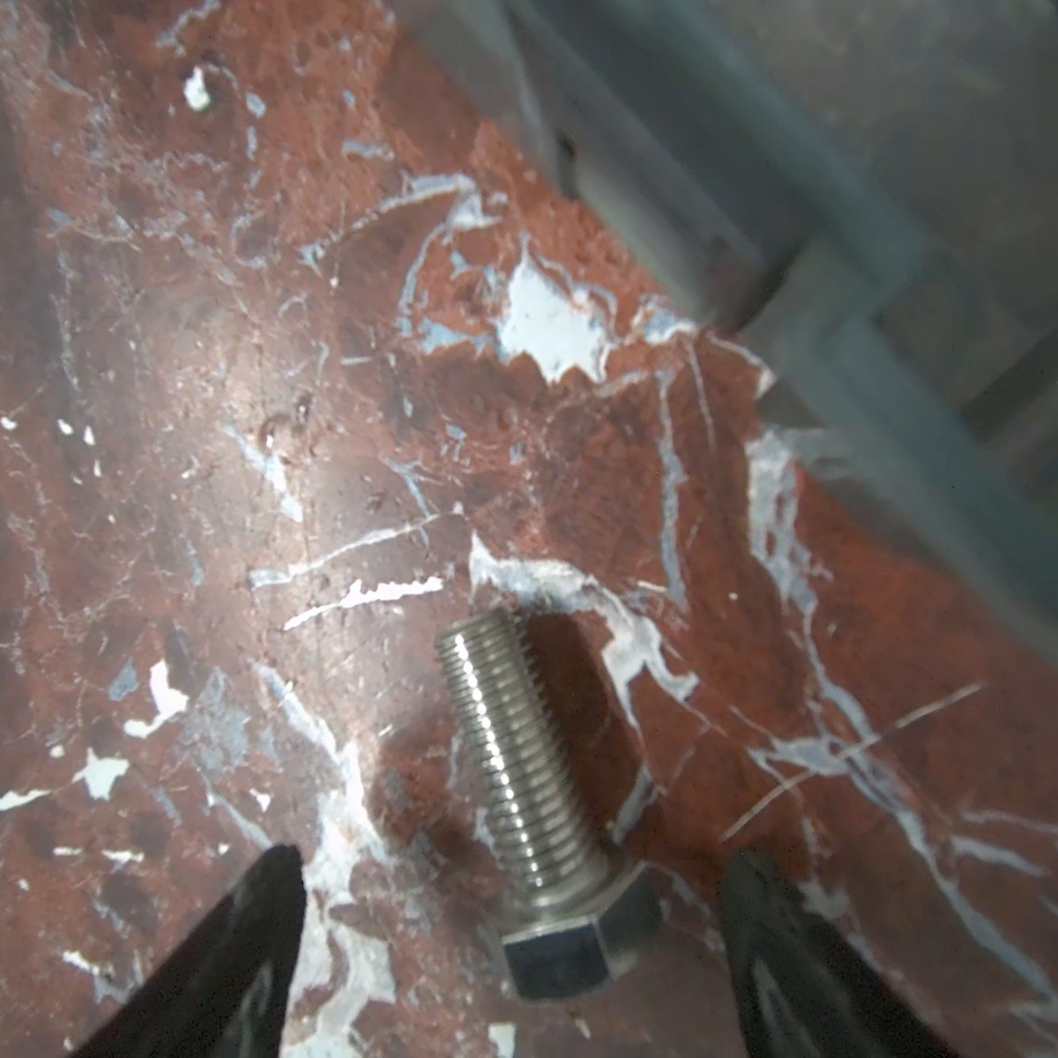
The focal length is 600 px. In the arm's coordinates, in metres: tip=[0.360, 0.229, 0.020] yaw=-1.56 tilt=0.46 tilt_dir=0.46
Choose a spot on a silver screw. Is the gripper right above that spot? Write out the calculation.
Silver screw: at (531, 795)
Where the gripper would land: (497, 874)
Error right in the picture ≈ 0.006 m
Error up in the picture ≈ 0.015 m
Picture right, in the arm's axes = (cos(yaw), sin(yaw)) = (cos(-1.56), sin(-1.56)) = (0.011, -1.000)
Picture up, in the arm's axes = (-sin(yaw), cos(yaw)) = (1.000, 0.011)
Move = error right * picture right + error up * picture up = 0.006 * (0.011, -1.000) + 0.015 * (1.000, 0.011) = (0.015, -0.006) m
Goal = tip + move = (0.360, 0.229) + (0.015, -0.006) = (0.375, 0.223) m
Length of the move = sqrt(0.015^2 + (-0.006)^2) = 0.016 m
Lined up (within 0.02 m)? 0.016 < 0.02, so yes
